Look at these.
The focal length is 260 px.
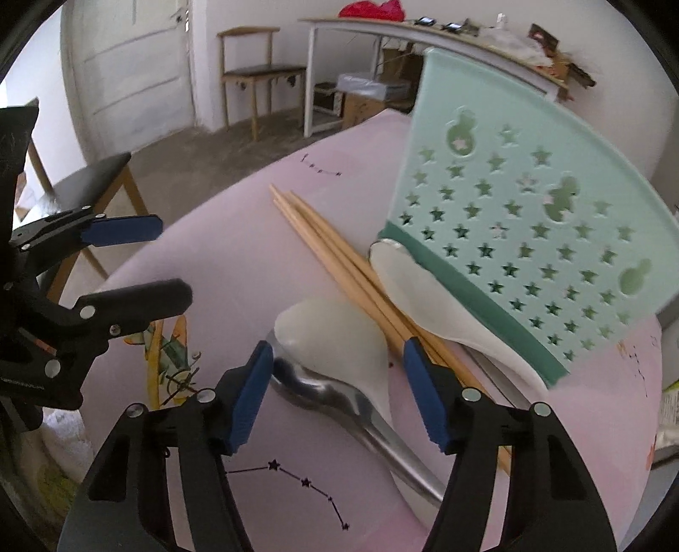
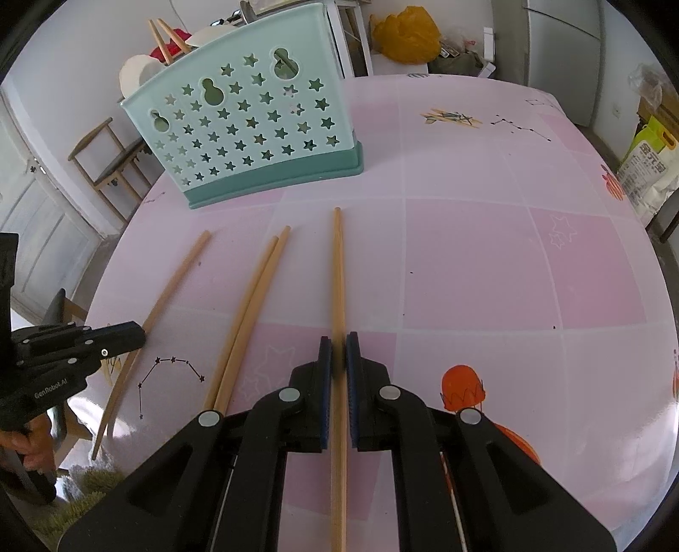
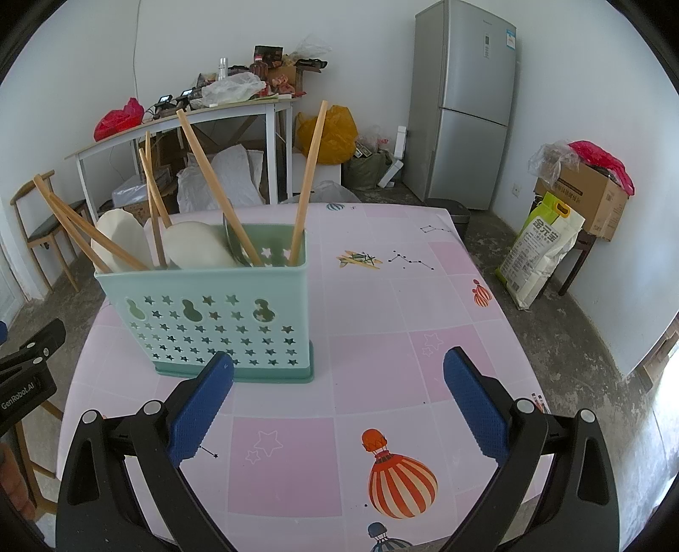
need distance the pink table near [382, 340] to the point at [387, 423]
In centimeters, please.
10.2 centimetres
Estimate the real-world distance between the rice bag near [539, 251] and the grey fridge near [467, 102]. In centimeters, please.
109.6 centimetres
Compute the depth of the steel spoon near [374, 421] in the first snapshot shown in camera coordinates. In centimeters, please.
10.5 centimetres
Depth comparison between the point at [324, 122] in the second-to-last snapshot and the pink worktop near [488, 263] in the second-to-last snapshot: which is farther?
the point at [324, 122] in the second-to-last snapshot
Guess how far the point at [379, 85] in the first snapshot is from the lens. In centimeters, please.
97.1 centimetres
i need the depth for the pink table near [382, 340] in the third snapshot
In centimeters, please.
29.2 centimetres
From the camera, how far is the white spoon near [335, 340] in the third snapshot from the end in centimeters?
12.1 centimetres
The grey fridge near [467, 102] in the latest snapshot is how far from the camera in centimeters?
124.9 centimetres
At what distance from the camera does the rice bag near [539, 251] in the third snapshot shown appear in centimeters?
87.8 centimetres
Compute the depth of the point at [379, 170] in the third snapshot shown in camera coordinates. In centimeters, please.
185.7 centimetres
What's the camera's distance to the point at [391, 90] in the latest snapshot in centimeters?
165.6 centimetres
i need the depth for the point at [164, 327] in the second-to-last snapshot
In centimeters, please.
16.3 centimetres
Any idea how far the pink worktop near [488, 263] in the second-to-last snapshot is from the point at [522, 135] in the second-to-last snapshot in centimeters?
19.5 centimetres
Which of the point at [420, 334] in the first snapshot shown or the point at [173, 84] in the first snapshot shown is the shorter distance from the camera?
the point at [420, 334] in the first snapshot shown
